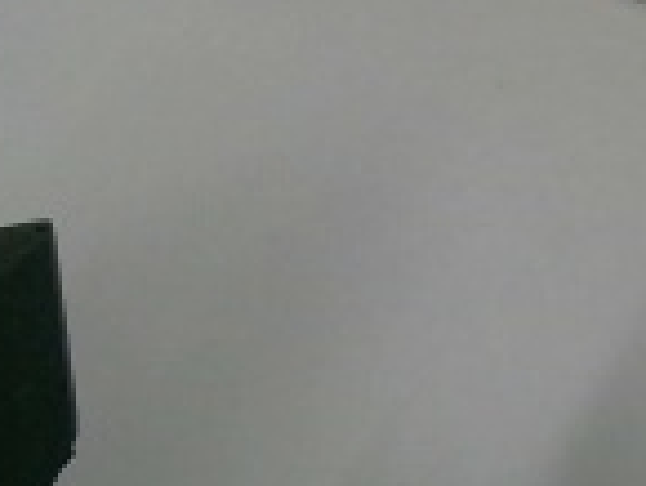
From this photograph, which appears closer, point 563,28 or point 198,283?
point 198,283

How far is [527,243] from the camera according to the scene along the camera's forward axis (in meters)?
0.176

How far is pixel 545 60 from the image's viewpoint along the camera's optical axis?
203 mm

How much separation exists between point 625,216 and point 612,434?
0.046 m

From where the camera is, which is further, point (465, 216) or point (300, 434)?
point (465, 216)

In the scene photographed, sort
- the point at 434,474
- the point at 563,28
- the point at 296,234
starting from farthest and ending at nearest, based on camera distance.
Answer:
the point at 563,28, the point at 296,234, the point at 434,474

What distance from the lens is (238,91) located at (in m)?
0.193

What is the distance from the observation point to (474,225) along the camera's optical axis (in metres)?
0.178

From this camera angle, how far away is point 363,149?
0.612 feet

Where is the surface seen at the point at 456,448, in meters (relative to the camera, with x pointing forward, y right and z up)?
(0.153, 0.022, -0.032)

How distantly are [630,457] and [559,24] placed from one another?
10.1 centimetres

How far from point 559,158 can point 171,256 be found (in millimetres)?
77

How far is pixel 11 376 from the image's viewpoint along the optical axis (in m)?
0.083

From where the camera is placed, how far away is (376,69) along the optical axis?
0.652 ft

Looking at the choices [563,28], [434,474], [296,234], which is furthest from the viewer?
[563,28]

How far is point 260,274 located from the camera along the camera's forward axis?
170 millimetres

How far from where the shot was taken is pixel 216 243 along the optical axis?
0.173 metres

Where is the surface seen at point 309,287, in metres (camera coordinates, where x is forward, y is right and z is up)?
(0.169, -0.002, -0.008)

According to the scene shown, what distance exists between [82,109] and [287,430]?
0.248 ft

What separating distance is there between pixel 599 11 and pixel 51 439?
6.51 inches

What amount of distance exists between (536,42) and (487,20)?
12 mm

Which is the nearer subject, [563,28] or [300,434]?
[300,434]

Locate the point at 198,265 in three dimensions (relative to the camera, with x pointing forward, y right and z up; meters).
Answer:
(0.170, -0.021, -0.004)
